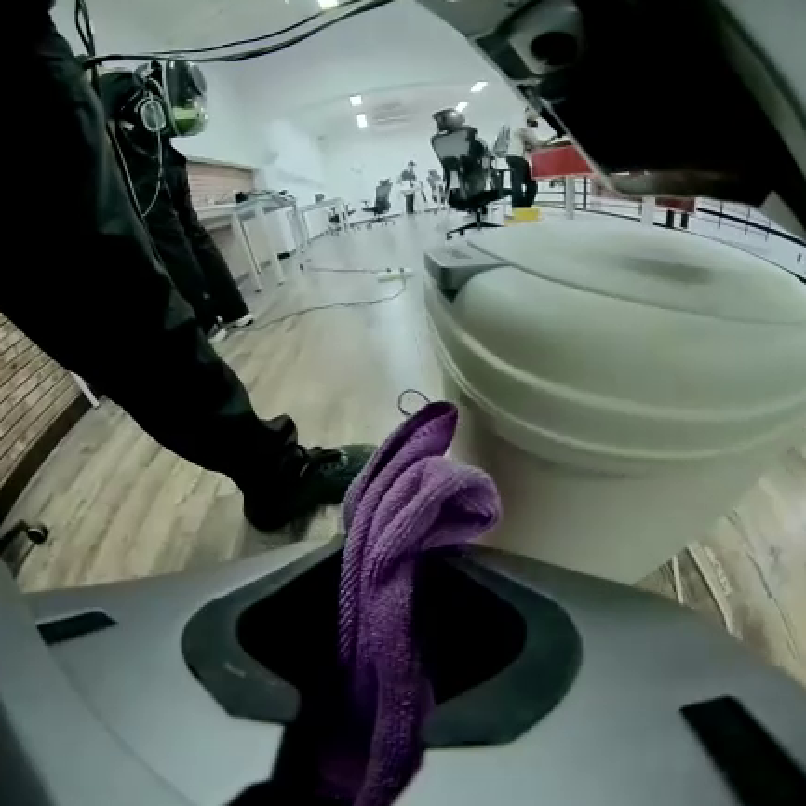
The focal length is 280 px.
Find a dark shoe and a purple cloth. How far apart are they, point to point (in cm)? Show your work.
Dark shoe: pixel (317, 479), depth ≈ 49.7 cm
Purple cloth: pixel (412, 503), depth ≈ 9.4 cm
Difference across the image ≈ 17.0 cm
Depth difference = 49.7 − 9.4 = 40.3 cm
Distance = √(difference across the image² + depth difference²) = √(17.0² + 40.3²) = 43.7 cm
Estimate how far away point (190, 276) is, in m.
1.12
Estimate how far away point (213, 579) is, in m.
0.06
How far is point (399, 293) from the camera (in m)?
1.41
